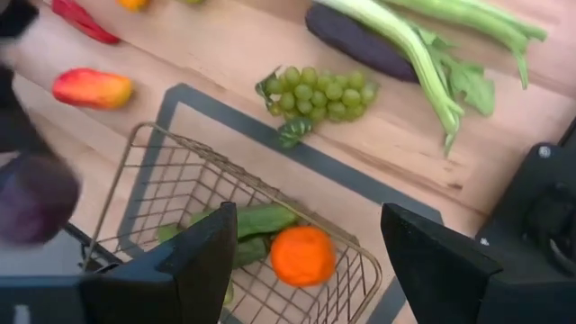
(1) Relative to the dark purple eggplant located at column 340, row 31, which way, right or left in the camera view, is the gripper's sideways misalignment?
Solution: left
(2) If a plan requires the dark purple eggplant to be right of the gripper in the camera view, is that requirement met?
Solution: yes
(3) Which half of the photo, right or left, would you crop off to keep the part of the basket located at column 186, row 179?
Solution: right
